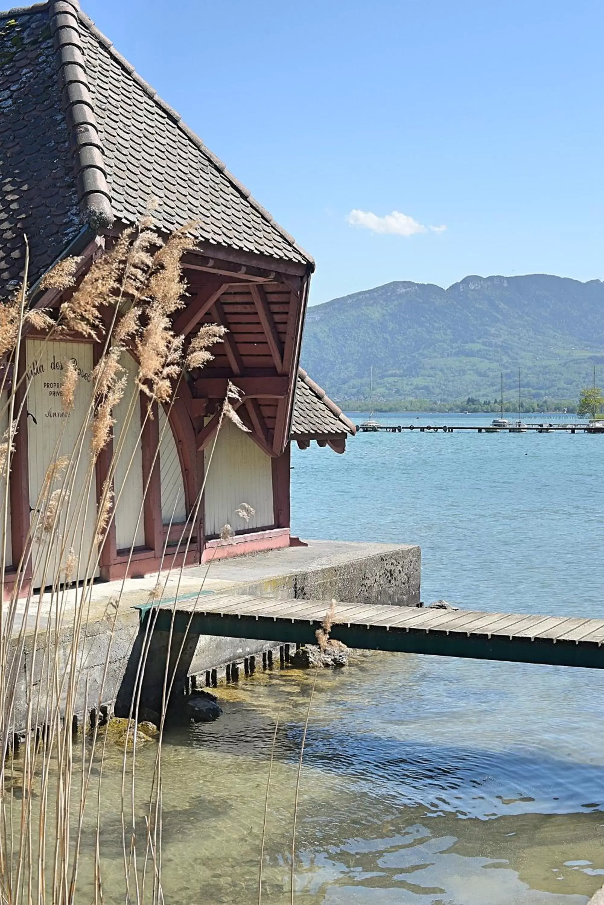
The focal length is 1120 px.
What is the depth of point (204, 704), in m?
8.55
